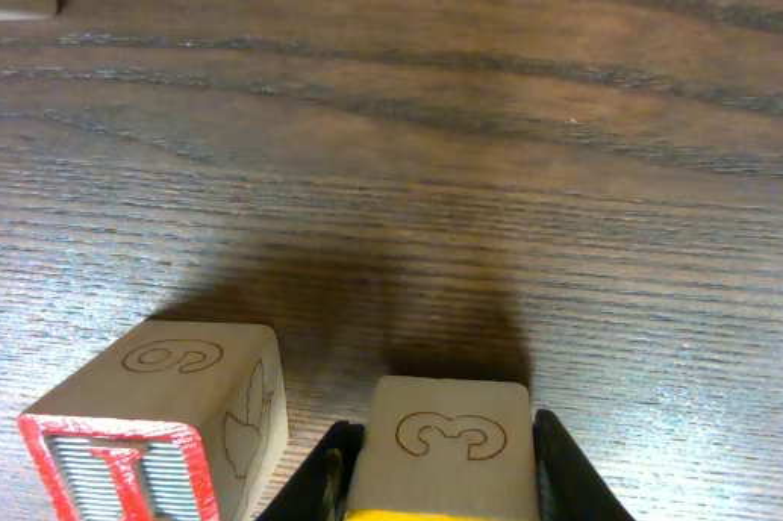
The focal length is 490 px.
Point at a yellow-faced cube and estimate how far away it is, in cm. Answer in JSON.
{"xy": [442, 482], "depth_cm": 7.7}
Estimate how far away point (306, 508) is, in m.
0.064
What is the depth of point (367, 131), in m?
0.083
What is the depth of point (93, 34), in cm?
8.2
